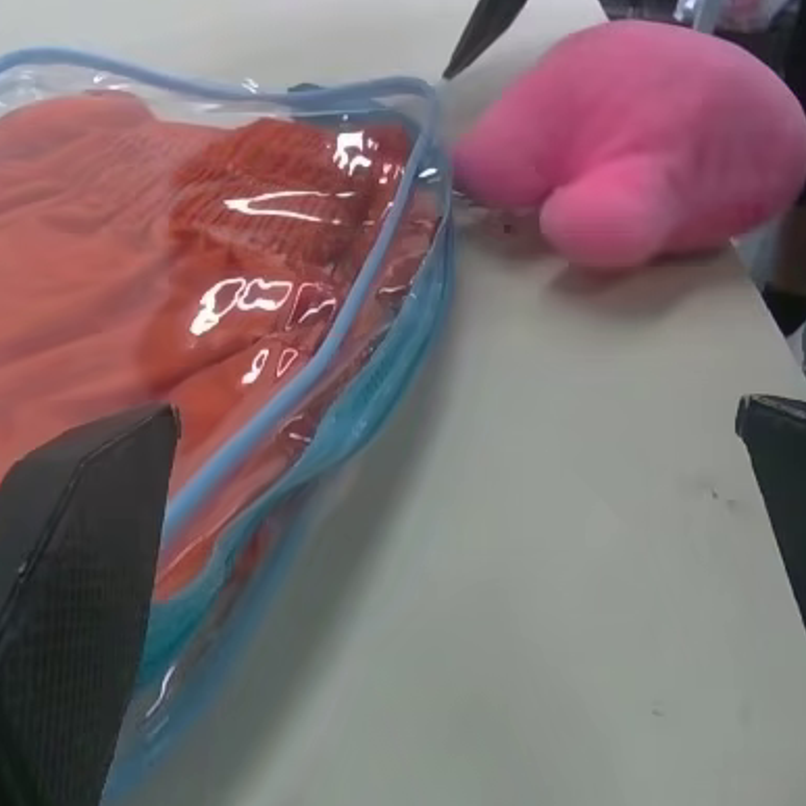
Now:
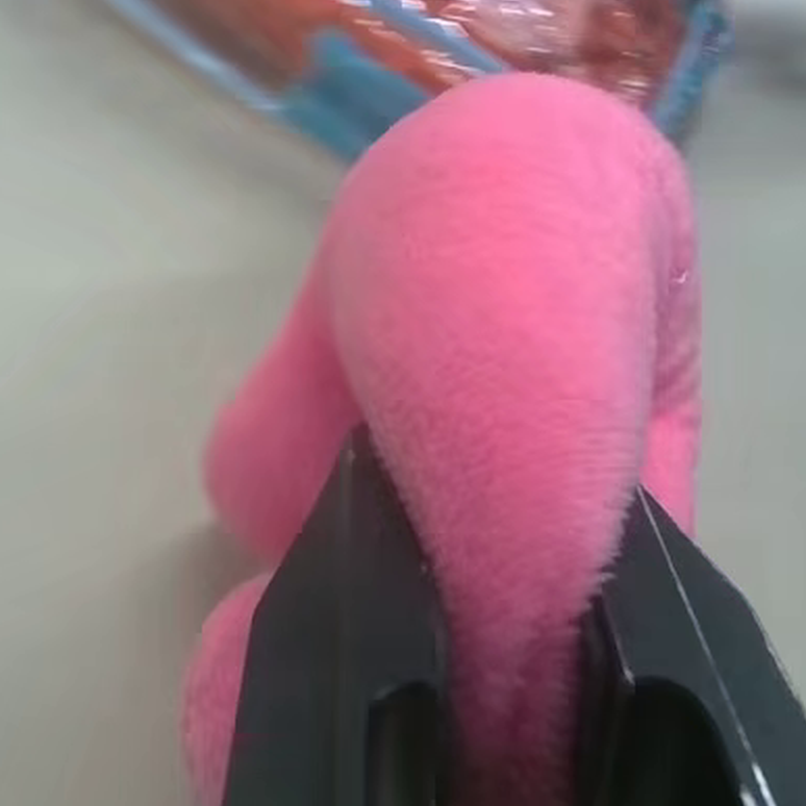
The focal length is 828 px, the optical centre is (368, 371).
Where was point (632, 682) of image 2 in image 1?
on the gripper
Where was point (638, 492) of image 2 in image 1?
on the gripper
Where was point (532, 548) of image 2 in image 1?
out of view
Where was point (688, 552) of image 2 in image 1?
on the gripper
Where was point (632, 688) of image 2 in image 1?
on the gripper
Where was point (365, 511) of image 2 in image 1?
on the gripper
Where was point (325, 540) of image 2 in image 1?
on the gripper
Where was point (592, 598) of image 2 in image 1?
out of view
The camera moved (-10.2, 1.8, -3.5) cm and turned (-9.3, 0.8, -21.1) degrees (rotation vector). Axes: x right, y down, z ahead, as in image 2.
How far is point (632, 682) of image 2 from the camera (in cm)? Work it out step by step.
Match in image 1: it moves with the camera, so can't triangulate
Depth ≈ 5.5 cm
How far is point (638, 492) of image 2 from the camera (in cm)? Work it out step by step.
Match in image 1: it moves with the camera, so can't triangulate
Depth ≈ 6.7 cm
